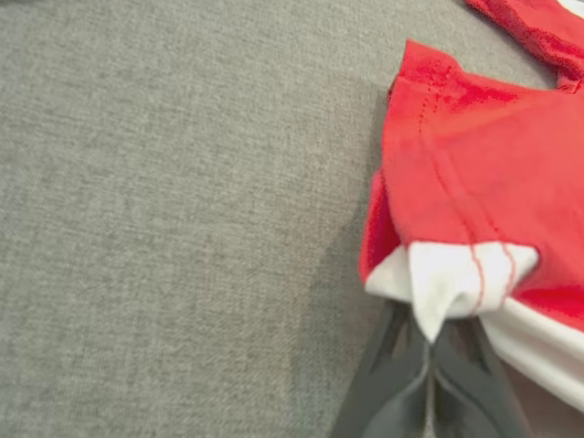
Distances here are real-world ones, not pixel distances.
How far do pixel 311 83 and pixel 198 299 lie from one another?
87 millimetres

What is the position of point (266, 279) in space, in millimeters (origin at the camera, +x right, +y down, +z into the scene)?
(-5, 14, 127)

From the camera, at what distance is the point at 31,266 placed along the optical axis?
11.4 cm

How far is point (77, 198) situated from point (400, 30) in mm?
146

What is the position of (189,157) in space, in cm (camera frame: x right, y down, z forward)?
(-2.4, -1.5, 14.1)

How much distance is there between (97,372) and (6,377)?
0.01 m

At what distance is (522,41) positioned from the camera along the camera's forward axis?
0.837 ft

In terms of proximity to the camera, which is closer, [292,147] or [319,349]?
[319,349]

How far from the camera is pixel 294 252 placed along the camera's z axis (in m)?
0.13

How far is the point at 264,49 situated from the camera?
0.18m

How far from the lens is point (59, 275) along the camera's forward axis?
0.11 metres

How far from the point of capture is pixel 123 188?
13.0cm

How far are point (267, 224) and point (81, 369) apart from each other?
2.05 inches

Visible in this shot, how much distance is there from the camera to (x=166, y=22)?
0.17 metres

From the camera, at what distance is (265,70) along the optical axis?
172 millimetres

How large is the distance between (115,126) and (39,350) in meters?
0.06

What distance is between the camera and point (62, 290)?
0.370 ft

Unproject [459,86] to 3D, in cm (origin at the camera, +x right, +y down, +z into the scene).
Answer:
(5.8, -4.7, 18.5)

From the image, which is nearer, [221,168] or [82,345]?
[82,345]

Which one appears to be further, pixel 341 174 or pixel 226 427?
pixel 341 174

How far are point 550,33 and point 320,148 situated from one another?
0.16 metres
